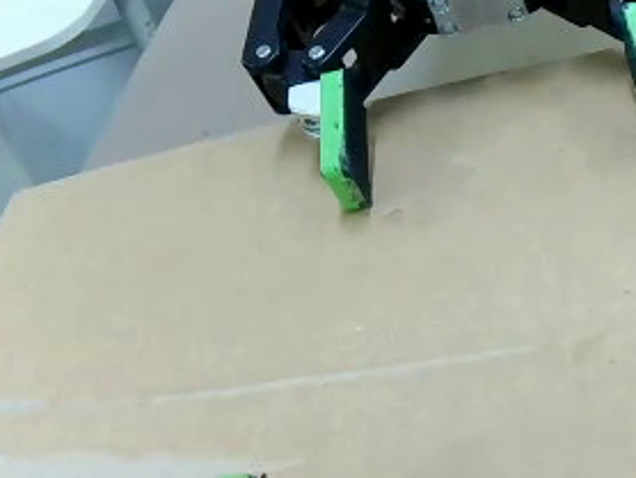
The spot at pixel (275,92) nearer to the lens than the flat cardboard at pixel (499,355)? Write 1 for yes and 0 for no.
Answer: 0
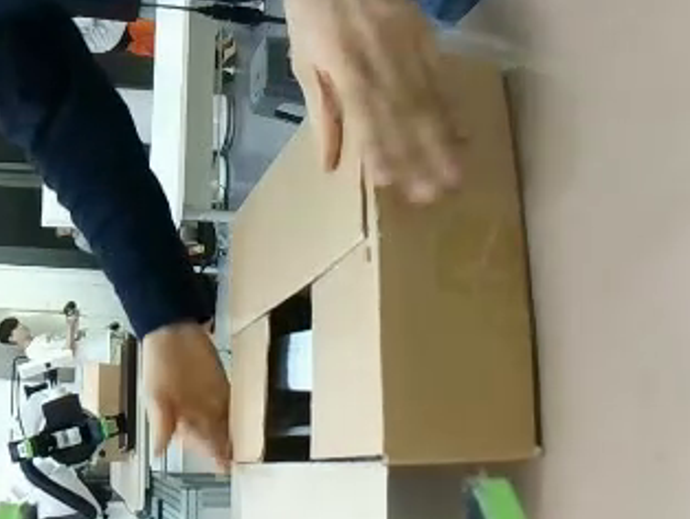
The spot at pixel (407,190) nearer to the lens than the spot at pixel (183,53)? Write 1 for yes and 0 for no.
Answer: 1
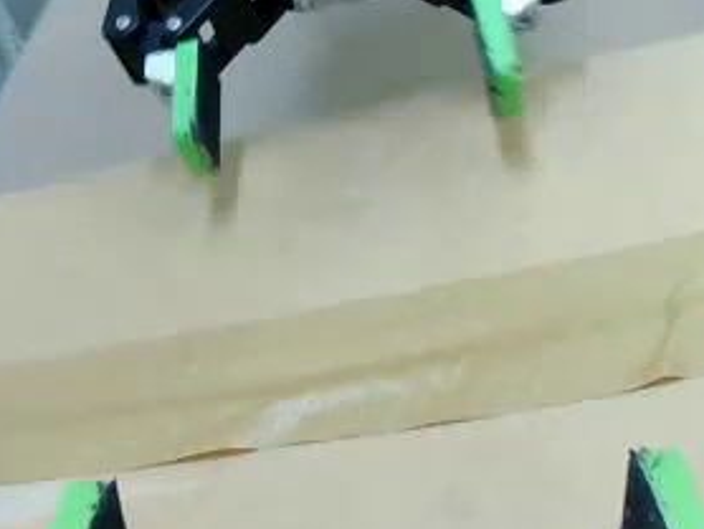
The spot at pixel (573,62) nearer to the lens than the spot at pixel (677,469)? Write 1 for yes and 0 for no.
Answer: 0
